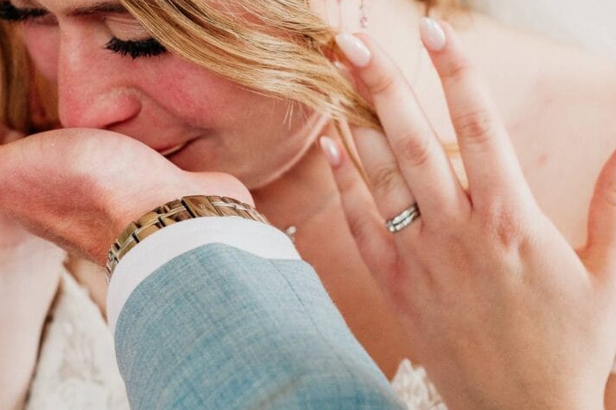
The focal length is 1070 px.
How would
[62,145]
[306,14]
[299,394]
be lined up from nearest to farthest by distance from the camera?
[299,394], [62,145], [306,14]

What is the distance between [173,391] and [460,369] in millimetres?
481

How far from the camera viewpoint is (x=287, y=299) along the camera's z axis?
514mm

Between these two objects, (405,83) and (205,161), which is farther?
(205,161)

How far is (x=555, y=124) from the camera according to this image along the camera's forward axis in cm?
116

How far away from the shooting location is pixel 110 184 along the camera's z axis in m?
0.78

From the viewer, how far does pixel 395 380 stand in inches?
46.6

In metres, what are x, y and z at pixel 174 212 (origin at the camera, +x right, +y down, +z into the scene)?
(-0.08, 0.00, 0.61)

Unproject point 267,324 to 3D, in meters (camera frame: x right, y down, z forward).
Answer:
(-0.02, 0.05, 0.49)

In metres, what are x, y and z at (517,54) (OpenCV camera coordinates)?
(0.23, -0.17, 1.22)

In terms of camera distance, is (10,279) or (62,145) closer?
(62,145)

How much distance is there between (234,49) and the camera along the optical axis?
3.17 feet

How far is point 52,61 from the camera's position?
1127 mm

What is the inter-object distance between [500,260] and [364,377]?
412mm

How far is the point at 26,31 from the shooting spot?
1.12m

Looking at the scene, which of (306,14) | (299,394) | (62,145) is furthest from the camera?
(306,14)

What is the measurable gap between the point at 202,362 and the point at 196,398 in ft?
0.06

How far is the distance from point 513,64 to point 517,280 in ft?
1.33

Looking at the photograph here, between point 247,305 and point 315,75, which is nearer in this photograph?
point 247,305

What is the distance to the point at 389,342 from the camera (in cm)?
122

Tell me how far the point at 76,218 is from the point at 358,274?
0.51 meters

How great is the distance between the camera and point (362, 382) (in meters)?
0.47

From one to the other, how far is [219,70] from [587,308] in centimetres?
37
